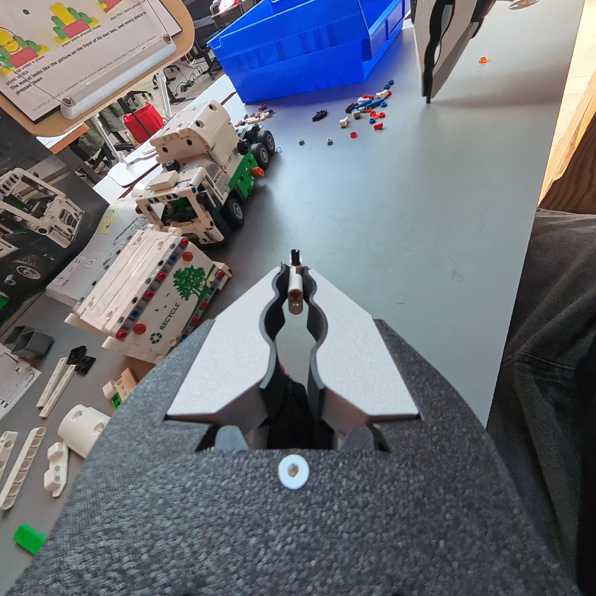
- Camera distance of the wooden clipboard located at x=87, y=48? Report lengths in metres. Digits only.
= 0.378
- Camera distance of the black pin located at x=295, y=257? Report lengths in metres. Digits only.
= 0.142
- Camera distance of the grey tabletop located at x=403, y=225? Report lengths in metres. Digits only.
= 0.211
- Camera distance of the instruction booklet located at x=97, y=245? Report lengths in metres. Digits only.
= 0.373
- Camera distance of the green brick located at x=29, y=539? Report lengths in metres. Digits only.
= 0.168
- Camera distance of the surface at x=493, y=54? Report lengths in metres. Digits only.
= 0.305
